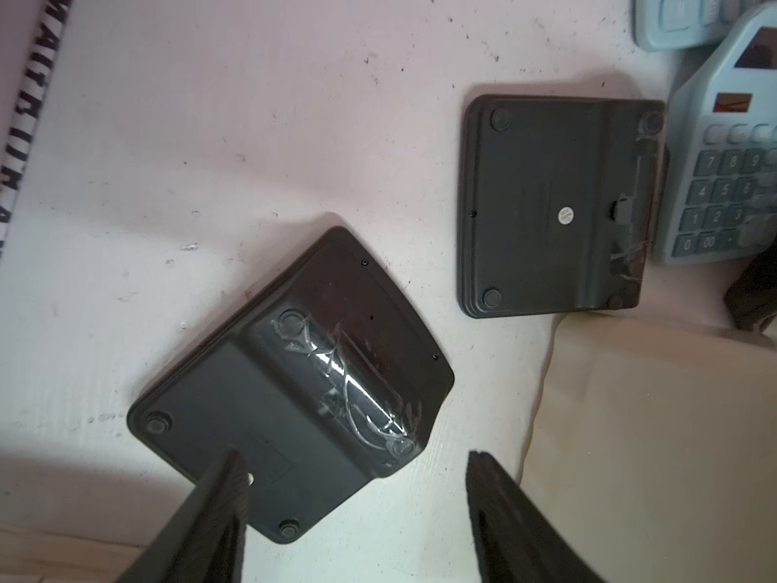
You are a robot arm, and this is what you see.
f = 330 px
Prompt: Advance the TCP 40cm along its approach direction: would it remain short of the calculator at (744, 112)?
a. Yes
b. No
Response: b

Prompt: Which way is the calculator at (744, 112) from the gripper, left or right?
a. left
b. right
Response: b

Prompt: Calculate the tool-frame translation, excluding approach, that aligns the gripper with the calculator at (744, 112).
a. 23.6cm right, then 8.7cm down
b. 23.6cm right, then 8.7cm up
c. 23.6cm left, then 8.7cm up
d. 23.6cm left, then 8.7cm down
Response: b

